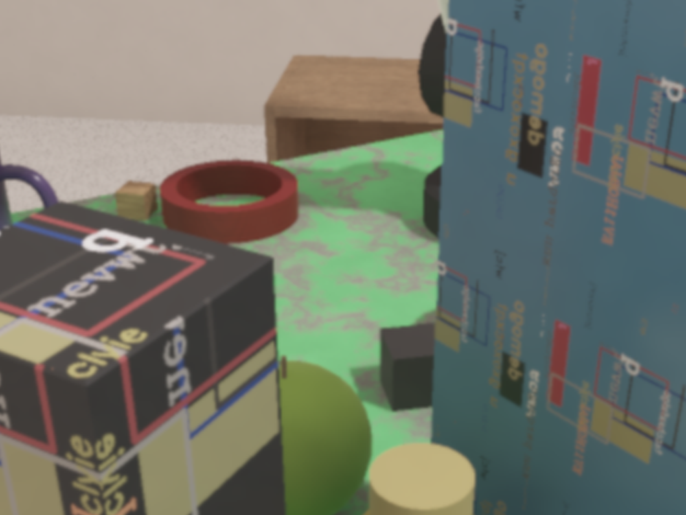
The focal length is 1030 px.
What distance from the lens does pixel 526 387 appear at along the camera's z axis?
33.6 cm

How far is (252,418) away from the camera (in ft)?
0.872

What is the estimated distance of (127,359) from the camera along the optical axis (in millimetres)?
216

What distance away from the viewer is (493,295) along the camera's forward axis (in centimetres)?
33.7

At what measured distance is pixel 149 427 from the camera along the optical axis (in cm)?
22.8

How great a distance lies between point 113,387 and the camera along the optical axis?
0.214 m
